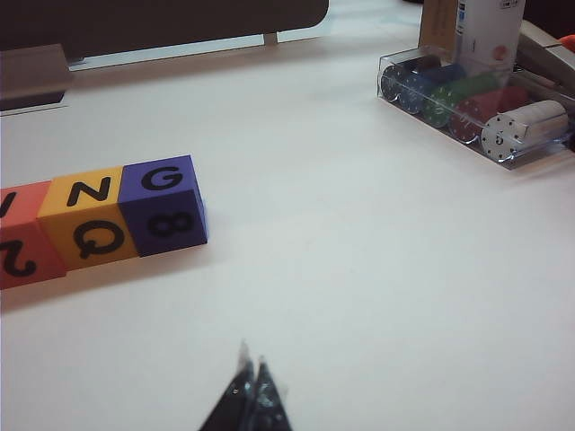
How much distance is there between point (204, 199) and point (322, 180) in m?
0.107

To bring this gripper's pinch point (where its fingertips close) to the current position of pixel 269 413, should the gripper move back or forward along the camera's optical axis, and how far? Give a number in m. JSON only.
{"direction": "back", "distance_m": 0.018}

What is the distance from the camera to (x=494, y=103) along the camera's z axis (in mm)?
387

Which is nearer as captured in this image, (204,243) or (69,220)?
(69,220)

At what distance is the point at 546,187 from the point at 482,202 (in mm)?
60

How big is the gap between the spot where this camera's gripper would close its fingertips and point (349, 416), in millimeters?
130

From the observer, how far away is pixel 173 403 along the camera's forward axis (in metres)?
0.215

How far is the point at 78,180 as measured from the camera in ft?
0.992

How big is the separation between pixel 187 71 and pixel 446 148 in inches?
16.65

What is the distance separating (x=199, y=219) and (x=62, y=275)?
0.346 ft

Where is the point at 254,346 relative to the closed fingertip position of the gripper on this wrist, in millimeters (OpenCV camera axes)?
(-13, 40, 143)

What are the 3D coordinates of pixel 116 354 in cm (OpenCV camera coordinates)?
(-10.3, 8.2, 24.1)

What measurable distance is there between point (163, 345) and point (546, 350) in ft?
0.712

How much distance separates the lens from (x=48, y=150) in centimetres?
45.5

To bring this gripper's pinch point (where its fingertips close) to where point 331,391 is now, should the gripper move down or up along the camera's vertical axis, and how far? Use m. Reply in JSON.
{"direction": "down", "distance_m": 0.055}

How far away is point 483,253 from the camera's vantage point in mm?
286

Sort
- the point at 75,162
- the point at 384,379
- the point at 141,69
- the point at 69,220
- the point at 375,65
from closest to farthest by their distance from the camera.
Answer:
the point at 384,379
the point at 69,220
the point at 75,162
the point at 375,65
the point at 141,69

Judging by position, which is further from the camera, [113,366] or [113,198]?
[113,198]

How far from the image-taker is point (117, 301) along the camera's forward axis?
274mm

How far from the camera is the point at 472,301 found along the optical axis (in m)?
0.254

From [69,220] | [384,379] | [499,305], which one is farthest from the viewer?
[69,220]

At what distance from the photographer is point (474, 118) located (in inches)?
15.16

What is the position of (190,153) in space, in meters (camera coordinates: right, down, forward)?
(-0.107, -0.064, 0.429)

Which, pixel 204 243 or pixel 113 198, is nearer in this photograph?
pixel 113 198

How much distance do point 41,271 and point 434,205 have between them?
11.78 inches

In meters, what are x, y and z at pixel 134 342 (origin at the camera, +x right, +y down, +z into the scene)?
(-0.095, 0.077, 0.247)

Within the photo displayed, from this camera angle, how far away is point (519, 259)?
10.97 inches
